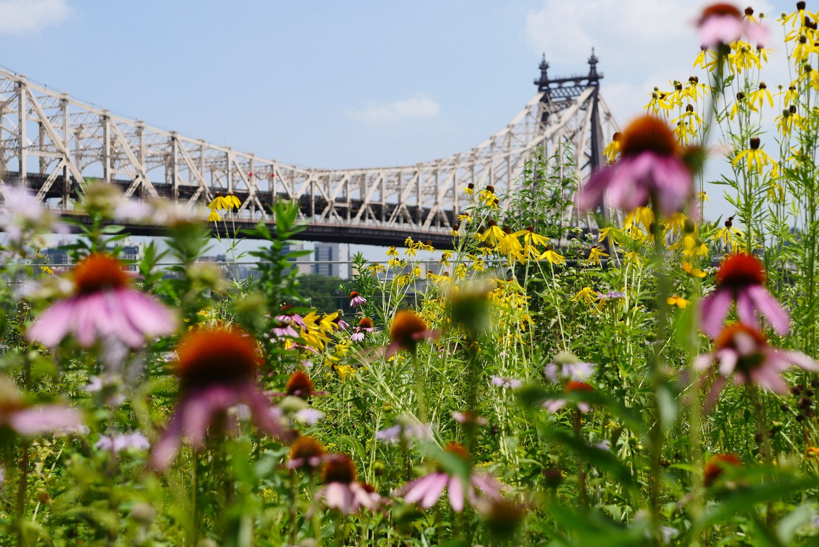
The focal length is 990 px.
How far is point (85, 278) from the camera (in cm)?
59.7
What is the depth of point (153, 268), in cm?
75.1
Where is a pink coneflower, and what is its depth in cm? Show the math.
Position in the image: (101, 309)
Endpoints: (41, 313), (167, 309)
Size in pixels = sqrt((167 - 41)^2 + (313 - 309)^2) = 126 px
Physical size ≈ 7.4 cm
Distance from the camera = focal length * physical size / size in pixels = 990 * 7.4 / 126 = 58.1 cm
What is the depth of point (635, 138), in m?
0.620
